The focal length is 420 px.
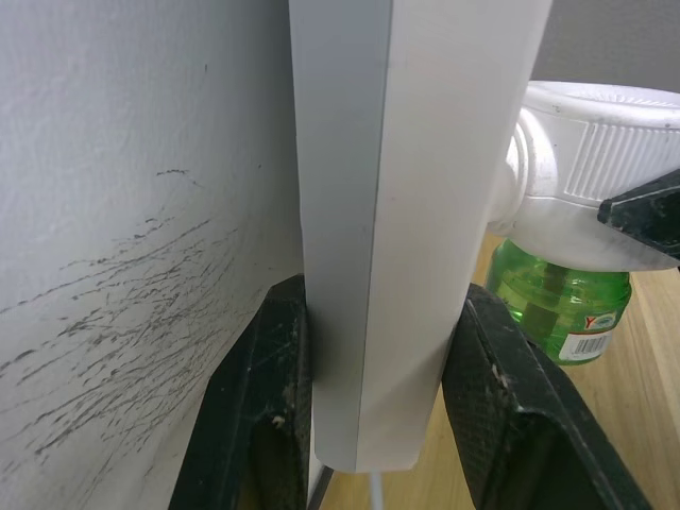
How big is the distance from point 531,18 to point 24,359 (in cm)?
8.4

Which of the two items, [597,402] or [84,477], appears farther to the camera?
[597,402]

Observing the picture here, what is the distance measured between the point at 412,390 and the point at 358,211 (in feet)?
0.137

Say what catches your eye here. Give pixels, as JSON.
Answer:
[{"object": "green liquid bottle", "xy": [557, 300]}]

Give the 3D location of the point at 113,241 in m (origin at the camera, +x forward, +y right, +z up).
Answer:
(0.070, -0.037, 0.002)

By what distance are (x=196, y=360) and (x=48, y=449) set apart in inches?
1.40

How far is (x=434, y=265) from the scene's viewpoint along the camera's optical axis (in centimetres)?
6.6

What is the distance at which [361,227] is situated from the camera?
2.50 inches

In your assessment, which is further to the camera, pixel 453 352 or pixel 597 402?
pixel 597 402

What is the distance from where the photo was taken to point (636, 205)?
0.089 meters

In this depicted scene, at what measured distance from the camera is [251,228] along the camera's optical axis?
10.5 centimetres

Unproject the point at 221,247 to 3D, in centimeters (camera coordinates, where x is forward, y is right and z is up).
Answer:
(9.7, -2.6, 0.1)

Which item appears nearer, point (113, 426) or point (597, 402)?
point (113, 426)

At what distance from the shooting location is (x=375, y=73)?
0.053 metres

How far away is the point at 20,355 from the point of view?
61 millimetres

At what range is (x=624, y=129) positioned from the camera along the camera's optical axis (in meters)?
0.088

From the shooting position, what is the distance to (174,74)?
7.1 centimetres

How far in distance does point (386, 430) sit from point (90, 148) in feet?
0.258
